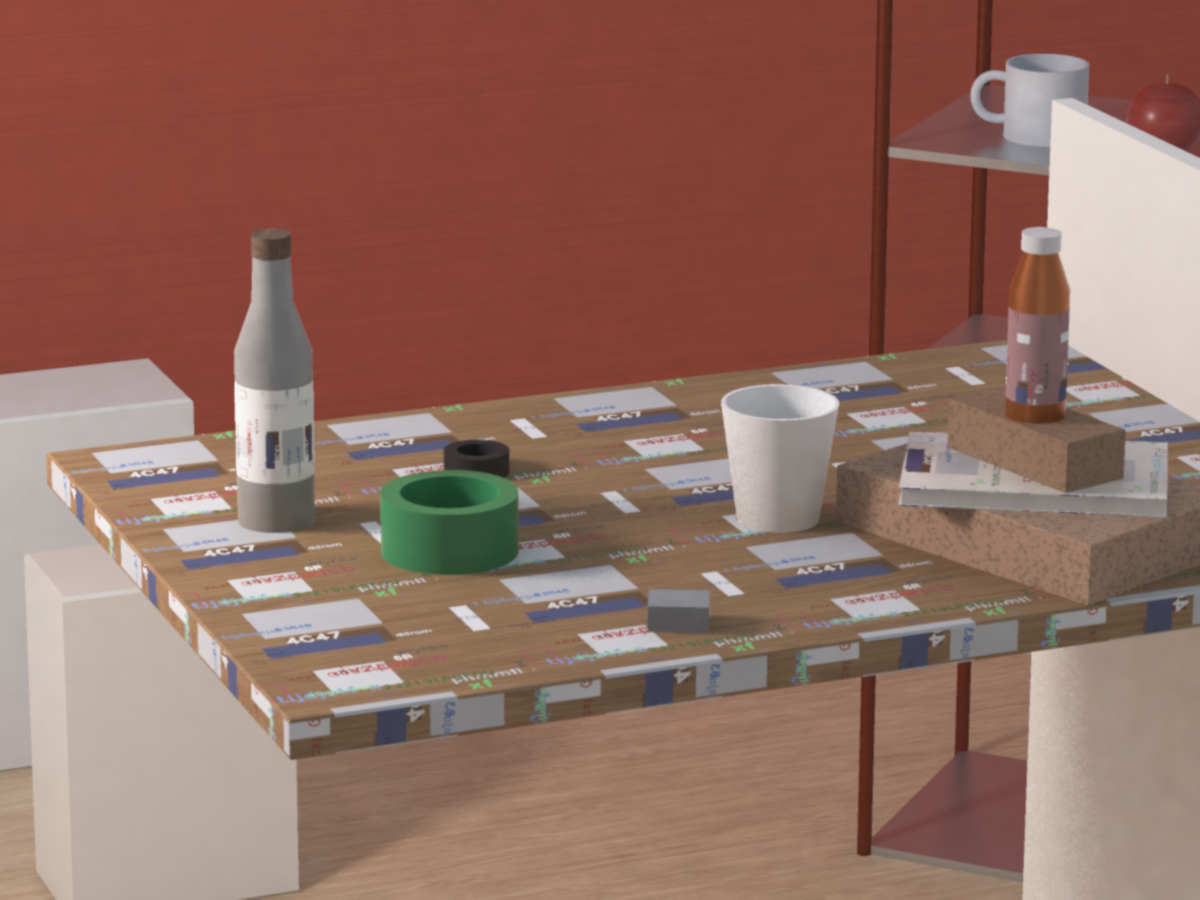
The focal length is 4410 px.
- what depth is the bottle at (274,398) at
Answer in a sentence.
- The camera is separated from the bottle at (274,398) by 11.1 feet.
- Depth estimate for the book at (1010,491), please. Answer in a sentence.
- Looking through the camera, the book at (1010,491) is about 10.9 feet away.
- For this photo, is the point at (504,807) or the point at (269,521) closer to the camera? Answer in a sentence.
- Comparing the point at (504,807) with the point at (269,521), the nearer to the camera is the point at (269,521).
